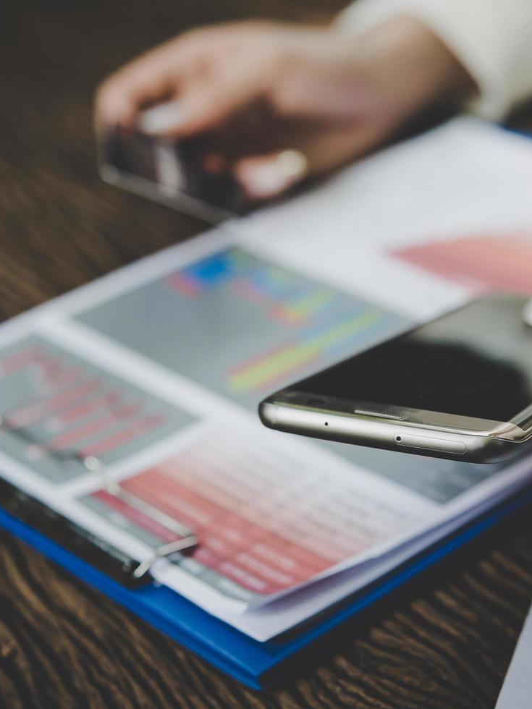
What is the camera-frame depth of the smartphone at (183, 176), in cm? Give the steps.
Edges: (97, 147), (251, 206)
Actual span parallel to the image plane ~ 11.2 cm
Apparent span = sqrt((251 - 97)**2 + (206 - 147)**2) = 165 px
Focal length ~ 950 px
Depth = focal length * actual span / apparent span = 950 * 11.2 / 165 = 64.5 cm
